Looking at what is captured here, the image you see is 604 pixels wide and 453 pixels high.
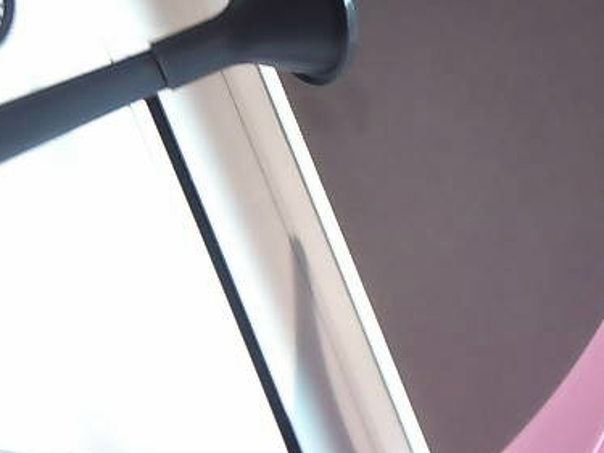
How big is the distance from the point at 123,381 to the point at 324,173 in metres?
0.26

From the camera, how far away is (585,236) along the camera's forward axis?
18.84 inches

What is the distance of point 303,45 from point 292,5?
13mm

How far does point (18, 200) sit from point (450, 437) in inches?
14.18

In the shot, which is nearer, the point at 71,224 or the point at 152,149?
the point at 71,224

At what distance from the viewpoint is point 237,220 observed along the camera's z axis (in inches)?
21.08

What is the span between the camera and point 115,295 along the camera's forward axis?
429 mm

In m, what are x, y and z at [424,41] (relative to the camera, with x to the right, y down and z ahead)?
(0.087, -0.131, 0.526)

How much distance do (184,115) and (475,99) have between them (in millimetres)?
205

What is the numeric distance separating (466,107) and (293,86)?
0.501 feet

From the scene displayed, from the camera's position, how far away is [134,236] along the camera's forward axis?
1.499 ft

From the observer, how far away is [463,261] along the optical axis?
1.759 feet

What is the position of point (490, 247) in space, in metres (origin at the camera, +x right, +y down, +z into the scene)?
(0.136, 0.015, 0.521)

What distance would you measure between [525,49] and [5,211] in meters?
0.33

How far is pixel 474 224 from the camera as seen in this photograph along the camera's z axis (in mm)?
526

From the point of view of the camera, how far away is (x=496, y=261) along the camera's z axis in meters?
0.52

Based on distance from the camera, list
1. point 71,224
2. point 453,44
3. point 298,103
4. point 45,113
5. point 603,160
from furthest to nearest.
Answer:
point 298,103 > point 453,44 > point 603,160 > point 71,224 > point 45,113

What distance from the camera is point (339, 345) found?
0.57m

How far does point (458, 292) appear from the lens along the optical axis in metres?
0.54

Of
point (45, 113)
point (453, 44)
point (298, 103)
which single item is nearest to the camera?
point (45, 113)

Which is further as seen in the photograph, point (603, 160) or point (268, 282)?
point (268, 282)

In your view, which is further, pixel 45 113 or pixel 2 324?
pixel 2 324

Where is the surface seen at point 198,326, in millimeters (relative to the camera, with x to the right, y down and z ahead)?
(-66, 64, 469)
